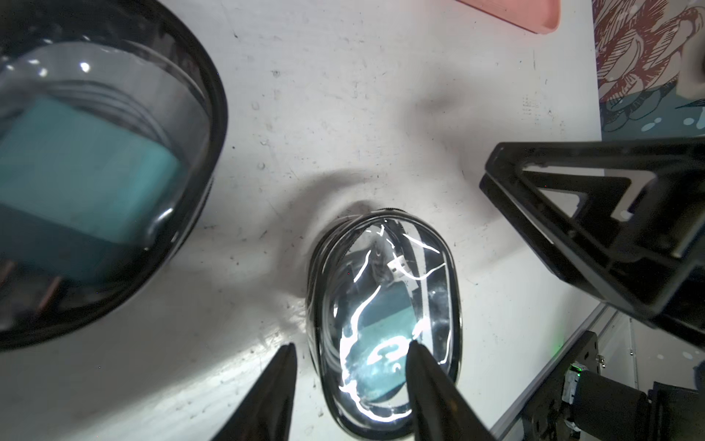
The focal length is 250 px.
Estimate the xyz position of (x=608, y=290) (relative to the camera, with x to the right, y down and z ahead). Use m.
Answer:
(0.098, 0.027, 0.094)

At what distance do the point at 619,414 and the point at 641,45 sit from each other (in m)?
0.524

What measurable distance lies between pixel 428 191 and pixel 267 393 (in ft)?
0.534

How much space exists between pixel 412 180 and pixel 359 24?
4.06 inches

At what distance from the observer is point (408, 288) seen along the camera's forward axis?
130 millimetres

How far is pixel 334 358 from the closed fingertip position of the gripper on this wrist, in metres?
0.021

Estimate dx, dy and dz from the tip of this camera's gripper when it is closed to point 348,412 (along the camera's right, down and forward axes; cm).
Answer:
(-0.1, 3.3, 1.7)

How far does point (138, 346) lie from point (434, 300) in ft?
0.454

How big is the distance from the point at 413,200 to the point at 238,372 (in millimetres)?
146

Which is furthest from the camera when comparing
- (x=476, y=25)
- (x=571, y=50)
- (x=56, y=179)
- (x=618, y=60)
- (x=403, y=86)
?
(x=618, y=60)

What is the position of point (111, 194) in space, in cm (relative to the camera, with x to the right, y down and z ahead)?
(-7.2, -0.6, 7.5)

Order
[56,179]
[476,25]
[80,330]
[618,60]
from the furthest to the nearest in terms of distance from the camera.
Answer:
[618,60], [476,25], [80,330], [56,179]

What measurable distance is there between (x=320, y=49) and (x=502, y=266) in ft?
0.804

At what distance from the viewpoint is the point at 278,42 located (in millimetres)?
134

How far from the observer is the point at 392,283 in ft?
0.415

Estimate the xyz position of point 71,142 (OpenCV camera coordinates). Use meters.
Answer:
(-0.081, -0.020, 0.072)

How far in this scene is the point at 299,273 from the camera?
0.140m

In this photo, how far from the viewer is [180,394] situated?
11.1 cm

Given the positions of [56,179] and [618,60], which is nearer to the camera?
[56,179]

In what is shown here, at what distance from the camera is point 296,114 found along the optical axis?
13.9 centimetres

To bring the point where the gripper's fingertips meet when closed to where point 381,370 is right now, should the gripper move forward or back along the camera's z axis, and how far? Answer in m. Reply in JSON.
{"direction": "forward", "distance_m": 0.025}

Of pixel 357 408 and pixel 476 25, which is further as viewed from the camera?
pixel 476 25

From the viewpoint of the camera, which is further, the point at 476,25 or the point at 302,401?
the point at 476,25

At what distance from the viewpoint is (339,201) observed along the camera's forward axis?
0.152m

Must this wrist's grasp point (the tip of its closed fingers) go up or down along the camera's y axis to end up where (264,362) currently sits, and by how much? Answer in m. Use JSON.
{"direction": "down", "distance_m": 0.022}

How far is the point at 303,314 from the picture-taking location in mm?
142

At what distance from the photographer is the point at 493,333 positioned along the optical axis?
24.1cm
